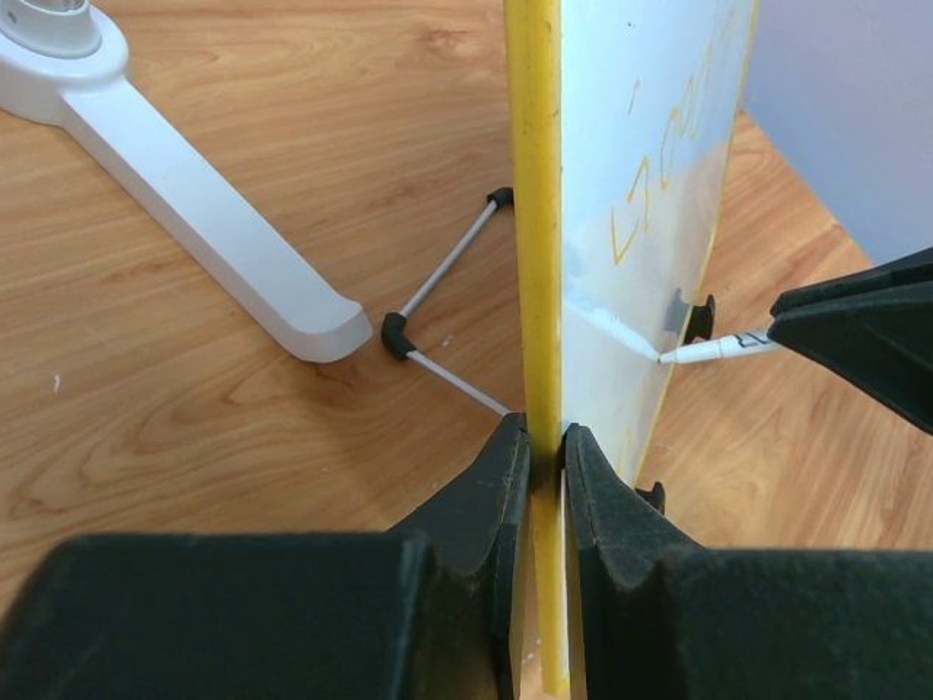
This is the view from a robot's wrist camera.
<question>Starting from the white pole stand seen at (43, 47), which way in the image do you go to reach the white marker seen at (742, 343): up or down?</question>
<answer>down</answer>
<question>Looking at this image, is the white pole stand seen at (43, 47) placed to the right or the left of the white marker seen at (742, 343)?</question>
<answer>left</answer>
